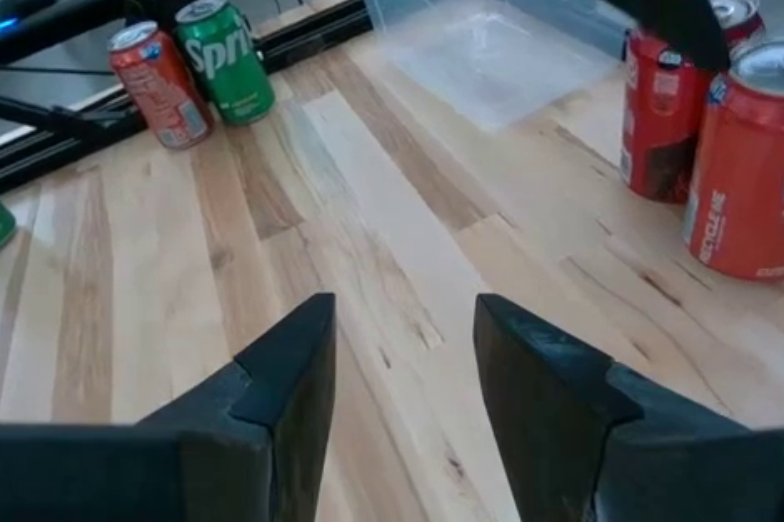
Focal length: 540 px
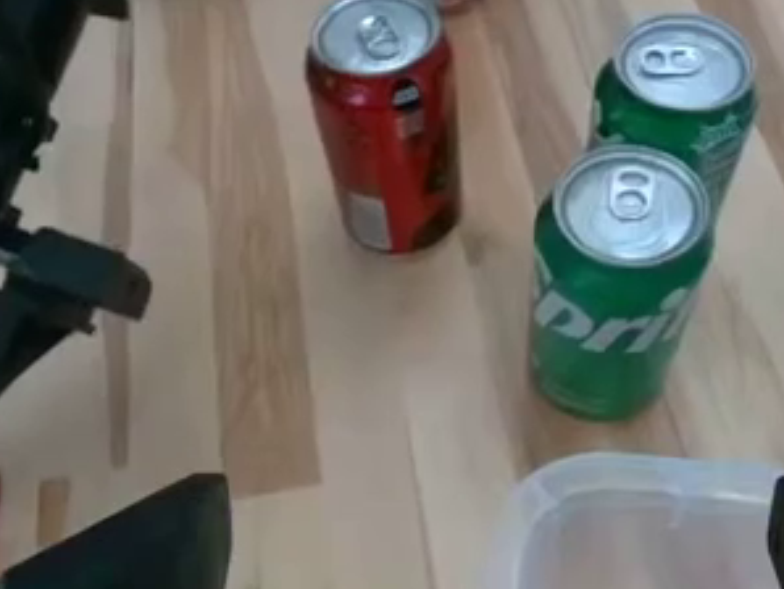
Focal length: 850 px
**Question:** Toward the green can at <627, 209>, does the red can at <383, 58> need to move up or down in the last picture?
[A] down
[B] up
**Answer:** A

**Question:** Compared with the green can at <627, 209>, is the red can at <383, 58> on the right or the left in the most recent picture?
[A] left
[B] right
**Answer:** A

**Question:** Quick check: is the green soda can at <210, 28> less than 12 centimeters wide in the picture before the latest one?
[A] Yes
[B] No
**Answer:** A

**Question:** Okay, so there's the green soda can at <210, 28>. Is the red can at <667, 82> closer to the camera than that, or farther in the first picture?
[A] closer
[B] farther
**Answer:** A

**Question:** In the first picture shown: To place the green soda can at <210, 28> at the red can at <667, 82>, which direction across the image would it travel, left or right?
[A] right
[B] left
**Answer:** A

